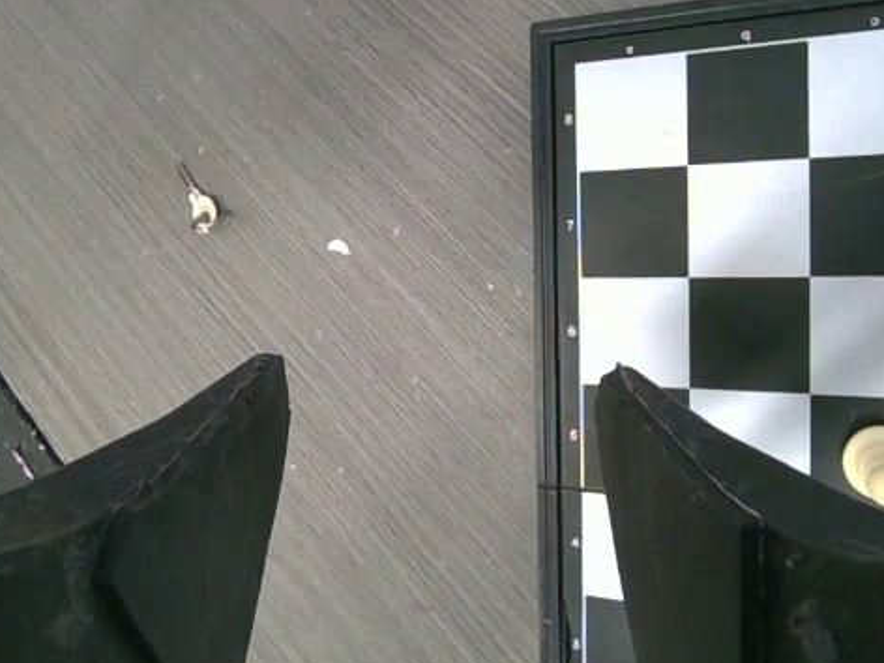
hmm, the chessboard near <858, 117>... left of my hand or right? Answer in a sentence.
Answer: Relative to the end effector, the chessboard near <858, 117> falls on the right.
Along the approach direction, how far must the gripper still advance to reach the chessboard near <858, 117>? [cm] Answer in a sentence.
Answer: The chessboard near <858, 117> lies ahead of the gripper tips, along the gripper axis, by 10.6 cm.
